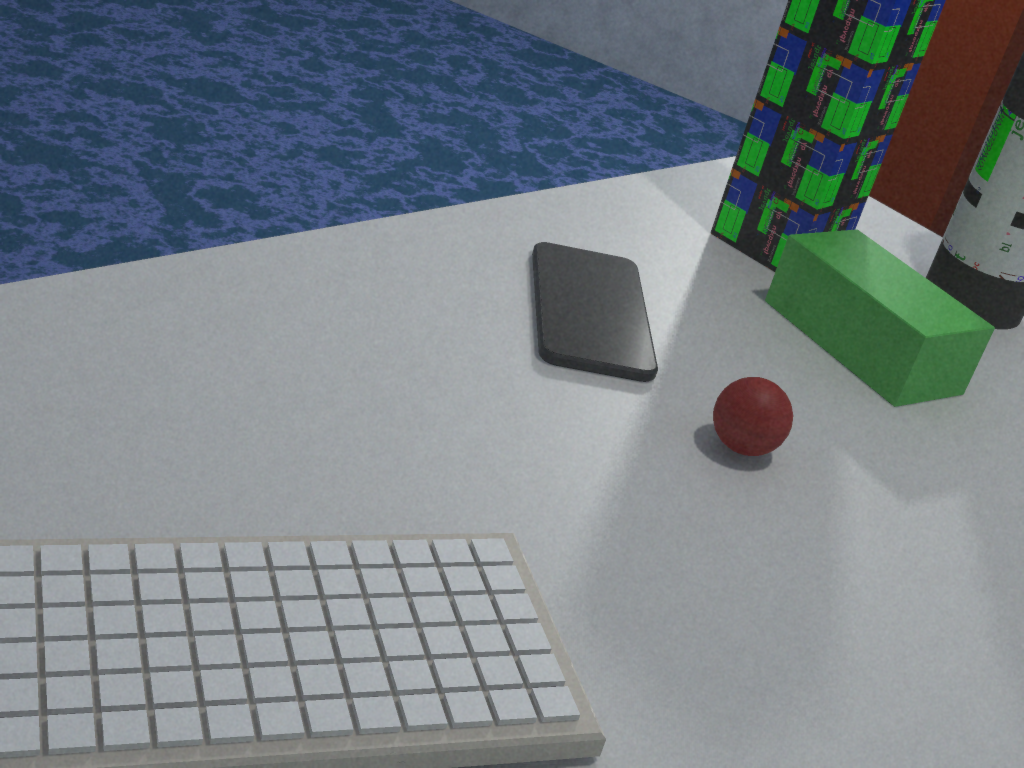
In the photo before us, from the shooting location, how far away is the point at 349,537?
640 millimetres

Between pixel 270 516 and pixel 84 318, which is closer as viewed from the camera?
pixel 270 516

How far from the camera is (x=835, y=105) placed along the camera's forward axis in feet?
3.14

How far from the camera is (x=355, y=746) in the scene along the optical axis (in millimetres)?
537

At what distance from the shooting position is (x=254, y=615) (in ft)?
1.90

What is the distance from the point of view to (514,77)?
10.755 ft

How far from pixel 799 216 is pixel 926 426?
19.4cm

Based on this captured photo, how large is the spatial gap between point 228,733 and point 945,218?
2.46m

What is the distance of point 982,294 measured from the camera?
3.328 ft

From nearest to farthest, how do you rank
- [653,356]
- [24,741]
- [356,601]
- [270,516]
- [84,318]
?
[24,741]
[356,601]
[270,516]
[84,318]
[653,356]

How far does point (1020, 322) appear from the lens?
3.425 ft

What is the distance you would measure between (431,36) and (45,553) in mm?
2948

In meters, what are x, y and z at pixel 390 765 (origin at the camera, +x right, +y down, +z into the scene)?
(-0.047, 0.147, 0.544)

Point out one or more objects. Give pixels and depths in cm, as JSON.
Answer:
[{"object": "box", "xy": [878, 316], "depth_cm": 89.4}, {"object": "ball", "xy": [753, 416], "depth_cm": 77.5}]

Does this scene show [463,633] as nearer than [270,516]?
Yes

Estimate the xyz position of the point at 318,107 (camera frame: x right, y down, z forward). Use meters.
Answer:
(-0.393, -0.561, 2.863)

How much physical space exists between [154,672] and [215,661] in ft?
0.08

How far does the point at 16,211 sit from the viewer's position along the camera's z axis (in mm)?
2231
